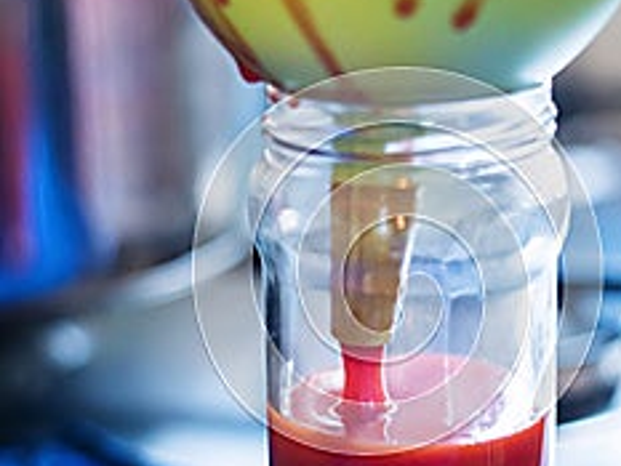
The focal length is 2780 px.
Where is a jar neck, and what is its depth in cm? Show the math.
Position in the image: (409, 126)
Endpoints: (265, 129), (555, 123)
Apparent size = sqrt((555 - 265)^2 + (129 - 123)^2) = 290 px
Real size: about 6.1 cm
Distance = focal length * real size / apparent size = 2780 * 6.1 / 290 = 58.5 cm
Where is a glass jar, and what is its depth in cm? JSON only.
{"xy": [409, 443], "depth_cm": 59.1}
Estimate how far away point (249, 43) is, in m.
0.581
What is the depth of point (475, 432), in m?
0.595
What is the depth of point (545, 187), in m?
0.609
